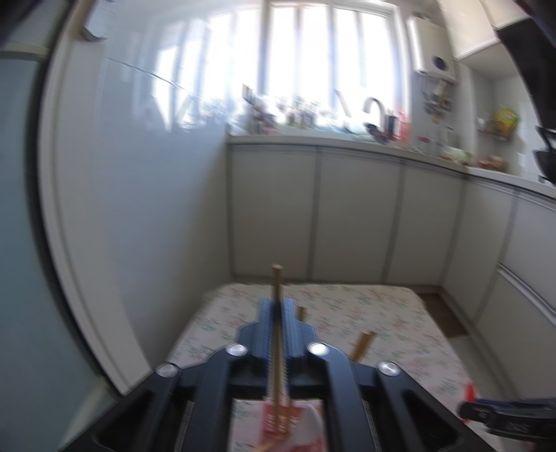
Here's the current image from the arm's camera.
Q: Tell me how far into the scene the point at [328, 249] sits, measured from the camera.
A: ~42 inches
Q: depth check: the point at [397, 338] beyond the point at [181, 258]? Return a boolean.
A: False
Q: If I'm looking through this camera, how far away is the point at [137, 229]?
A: ~17 inches
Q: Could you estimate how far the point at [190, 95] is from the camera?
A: ~23 inches
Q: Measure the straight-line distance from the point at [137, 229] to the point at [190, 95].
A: ~17 inches
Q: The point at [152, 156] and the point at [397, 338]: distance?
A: ~28 inches
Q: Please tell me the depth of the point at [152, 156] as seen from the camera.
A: ~18 inches
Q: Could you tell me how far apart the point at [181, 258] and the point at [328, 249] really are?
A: ~27 inches
